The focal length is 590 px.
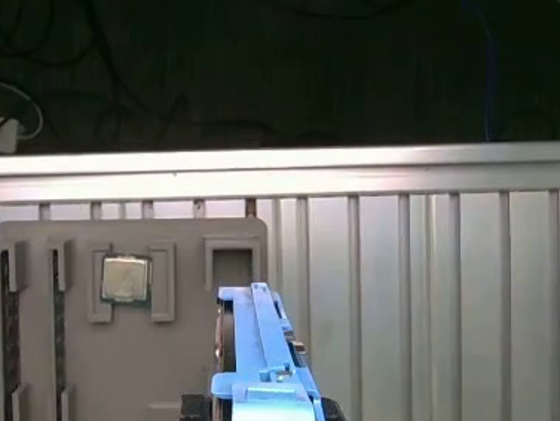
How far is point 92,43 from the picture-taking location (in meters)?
1.243

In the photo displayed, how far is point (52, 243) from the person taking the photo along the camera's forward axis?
41.3 cm

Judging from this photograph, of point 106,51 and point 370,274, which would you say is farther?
point 106,51

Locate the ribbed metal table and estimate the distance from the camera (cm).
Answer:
(492, 323), 48.5 cm

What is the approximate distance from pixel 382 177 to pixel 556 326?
0.185 m

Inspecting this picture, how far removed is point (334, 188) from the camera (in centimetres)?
46.4

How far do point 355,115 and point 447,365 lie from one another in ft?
2.954

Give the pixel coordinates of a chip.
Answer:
[122, 278]

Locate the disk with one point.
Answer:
(225, 339)

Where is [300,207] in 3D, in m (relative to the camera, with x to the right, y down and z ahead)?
(0.015, -0.003, 0.463)

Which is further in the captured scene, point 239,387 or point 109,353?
point 109,353

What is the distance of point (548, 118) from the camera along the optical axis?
4.503 feet

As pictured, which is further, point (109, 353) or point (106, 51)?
point (106, 51)

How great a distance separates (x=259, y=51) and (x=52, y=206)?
3.030ft

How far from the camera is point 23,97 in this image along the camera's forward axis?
123.2 cm

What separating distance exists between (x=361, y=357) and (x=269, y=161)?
0.171m

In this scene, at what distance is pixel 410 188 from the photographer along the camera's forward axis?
47.1 cm

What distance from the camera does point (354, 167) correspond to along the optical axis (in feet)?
1.526

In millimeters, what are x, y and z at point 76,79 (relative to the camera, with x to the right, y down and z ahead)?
(-446, -286, 1243)

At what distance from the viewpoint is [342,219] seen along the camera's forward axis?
46.6 centimetres
